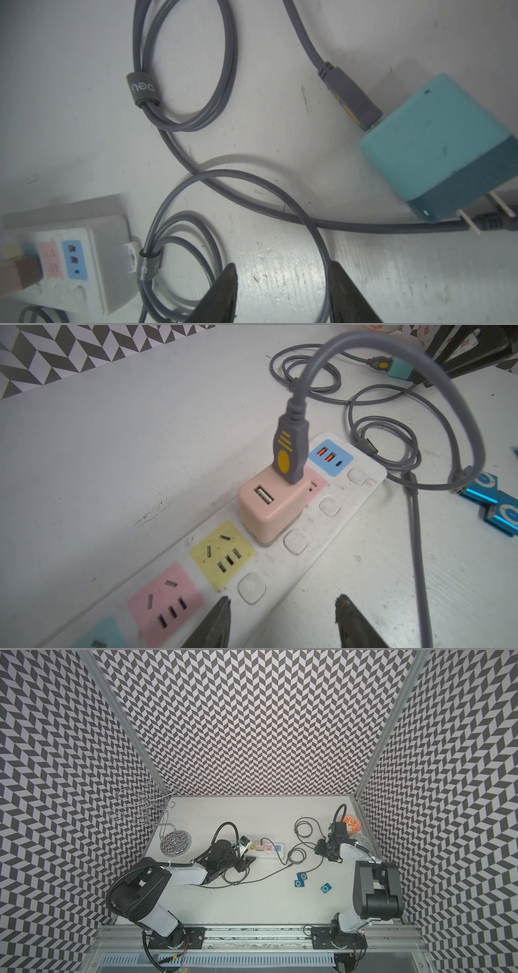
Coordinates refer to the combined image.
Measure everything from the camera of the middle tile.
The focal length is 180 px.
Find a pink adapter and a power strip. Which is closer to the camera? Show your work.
Pink adapter: at (273, 506), depth: about 9.9 cm
Power strip: at (330, 504), depth: about 14.7 cm
Depths: 9.9 < 14.7
Closer to the camera: pink adapter
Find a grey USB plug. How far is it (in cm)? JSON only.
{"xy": [290, 451], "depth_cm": 9.0}
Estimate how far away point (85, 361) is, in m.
0.30
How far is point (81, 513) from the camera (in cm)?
17.6
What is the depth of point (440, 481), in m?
0.21
